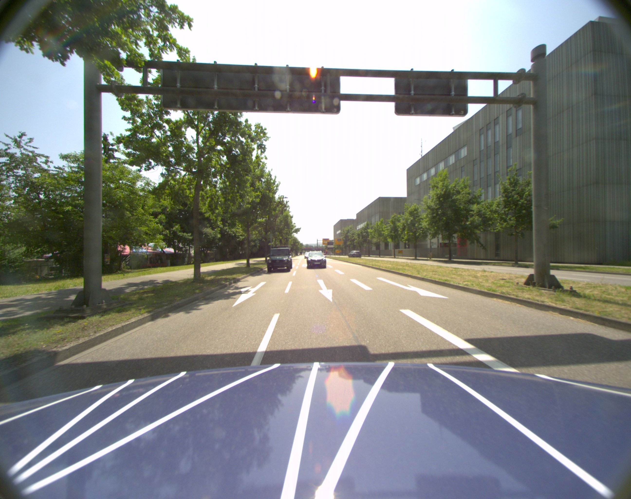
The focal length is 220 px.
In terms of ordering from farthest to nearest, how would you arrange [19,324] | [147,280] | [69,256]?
[69,256], [147,280], [19,324]

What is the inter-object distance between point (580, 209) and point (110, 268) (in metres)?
45.0

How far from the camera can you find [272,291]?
960 cm

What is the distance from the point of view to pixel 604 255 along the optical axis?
2118 cm

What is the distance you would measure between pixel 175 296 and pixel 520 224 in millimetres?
30111

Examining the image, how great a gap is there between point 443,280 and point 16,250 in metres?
23.4

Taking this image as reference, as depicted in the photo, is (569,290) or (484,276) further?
(484,276)

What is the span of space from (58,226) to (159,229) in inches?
245

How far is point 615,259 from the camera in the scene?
21.2 meters

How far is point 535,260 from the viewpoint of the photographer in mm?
6519

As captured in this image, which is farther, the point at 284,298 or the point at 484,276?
the point at 484,276

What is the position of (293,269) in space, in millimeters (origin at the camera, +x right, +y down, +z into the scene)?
(-2097, 1582, 20168)

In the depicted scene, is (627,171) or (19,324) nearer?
(19,324)

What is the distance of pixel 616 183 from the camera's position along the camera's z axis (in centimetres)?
2127

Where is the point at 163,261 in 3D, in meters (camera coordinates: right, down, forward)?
(-20.05, 1.29, 28.95)

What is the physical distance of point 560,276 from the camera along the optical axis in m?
13.0

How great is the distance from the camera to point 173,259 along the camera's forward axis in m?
30.8

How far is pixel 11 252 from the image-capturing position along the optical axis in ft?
40.2

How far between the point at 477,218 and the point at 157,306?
31.0 meters

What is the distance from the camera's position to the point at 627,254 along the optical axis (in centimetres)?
2133

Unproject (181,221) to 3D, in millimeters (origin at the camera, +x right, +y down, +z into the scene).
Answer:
(-18171, -4135, 29858)

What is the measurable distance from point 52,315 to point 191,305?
10.8ft

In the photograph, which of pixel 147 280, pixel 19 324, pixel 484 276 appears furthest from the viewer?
pixel 147 280
